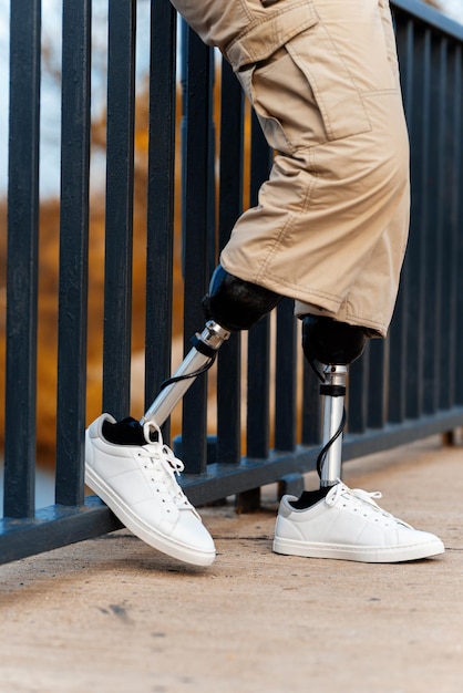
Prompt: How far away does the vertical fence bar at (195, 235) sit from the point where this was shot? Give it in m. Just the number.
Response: 2.93

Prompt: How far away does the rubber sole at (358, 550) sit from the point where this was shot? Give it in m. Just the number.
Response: 2.74

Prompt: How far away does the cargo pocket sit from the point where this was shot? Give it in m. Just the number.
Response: 2.52

